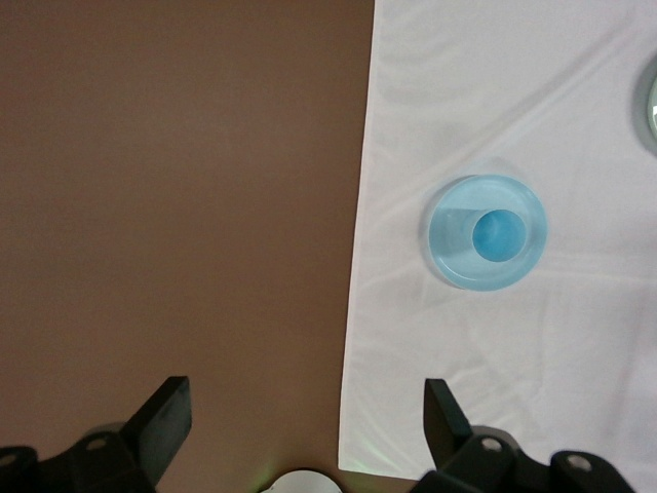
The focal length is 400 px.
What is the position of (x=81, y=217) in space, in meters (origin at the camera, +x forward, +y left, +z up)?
(0.651, 0.413, 0.056)

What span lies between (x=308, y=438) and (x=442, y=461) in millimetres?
651

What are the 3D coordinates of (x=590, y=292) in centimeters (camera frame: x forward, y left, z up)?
(64.5, -42.4, -6.7)

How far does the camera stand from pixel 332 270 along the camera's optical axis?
0.655m

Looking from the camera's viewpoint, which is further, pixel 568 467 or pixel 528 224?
pixel 528 224

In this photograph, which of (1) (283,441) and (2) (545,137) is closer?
(2) (545,137)

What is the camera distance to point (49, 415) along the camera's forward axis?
0.727 m

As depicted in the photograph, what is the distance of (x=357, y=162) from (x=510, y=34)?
288 millimetres

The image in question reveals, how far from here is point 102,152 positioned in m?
0.630

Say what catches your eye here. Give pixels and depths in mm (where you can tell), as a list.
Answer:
- plate (447, 248): 635 mm
- cup (499, 234)

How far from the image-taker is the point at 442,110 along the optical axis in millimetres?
600

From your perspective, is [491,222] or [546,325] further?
[546,325]

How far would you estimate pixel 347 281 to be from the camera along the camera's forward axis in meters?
0.658

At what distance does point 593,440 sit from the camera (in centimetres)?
69.5

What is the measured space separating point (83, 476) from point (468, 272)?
0.615 metres

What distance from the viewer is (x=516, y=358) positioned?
67.2 centimetres

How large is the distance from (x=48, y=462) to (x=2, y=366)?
808mm

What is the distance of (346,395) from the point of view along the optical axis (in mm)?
698
